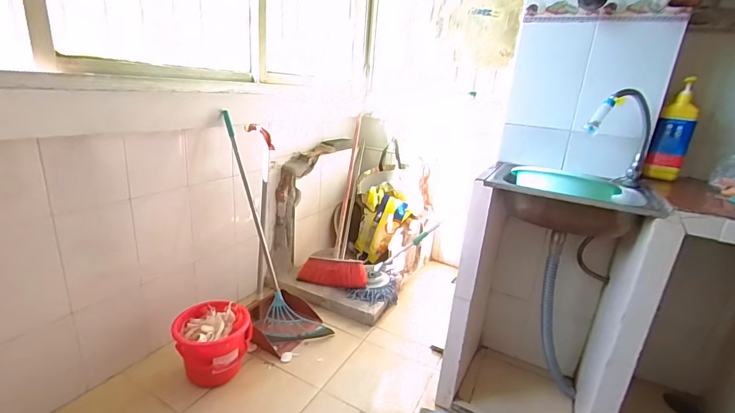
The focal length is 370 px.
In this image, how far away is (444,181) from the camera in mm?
2164

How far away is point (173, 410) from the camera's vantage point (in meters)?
1.09

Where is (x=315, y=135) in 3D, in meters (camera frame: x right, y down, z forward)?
(-0.302, -0.415, 2.154)

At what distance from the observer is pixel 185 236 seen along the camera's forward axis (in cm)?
137.5

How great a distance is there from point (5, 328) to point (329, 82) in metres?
1.73

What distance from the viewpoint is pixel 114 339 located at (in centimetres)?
119.0

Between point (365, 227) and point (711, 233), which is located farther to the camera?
point (365, 227)

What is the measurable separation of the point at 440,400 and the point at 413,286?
31.86 inches

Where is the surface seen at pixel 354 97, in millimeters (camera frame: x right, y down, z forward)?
(-76, -627, 2128)

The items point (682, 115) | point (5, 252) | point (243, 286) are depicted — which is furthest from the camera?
point (243, 286)

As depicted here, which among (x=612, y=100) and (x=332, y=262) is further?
(x=332, y=262)

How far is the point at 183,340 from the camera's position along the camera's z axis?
3.733ft

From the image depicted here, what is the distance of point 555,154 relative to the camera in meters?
1.19

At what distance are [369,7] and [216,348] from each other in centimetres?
187.1

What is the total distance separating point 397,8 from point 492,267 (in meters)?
1.51

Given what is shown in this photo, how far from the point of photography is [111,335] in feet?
3.87

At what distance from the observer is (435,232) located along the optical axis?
2205mm

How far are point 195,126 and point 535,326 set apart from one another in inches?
53.53

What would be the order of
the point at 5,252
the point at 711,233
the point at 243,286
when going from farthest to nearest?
the point at 243,286 > the point at 5,252 > the point at 711,233

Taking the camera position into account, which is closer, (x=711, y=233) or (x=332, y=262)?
(x=711, y=233)

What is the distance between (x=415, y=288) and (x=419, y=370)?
60.7 cm

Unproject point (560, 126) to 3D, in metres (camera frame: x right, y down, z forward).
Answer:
(0.622, -0.258, 1.197)

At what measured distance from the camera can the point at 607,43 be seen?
1182 mm
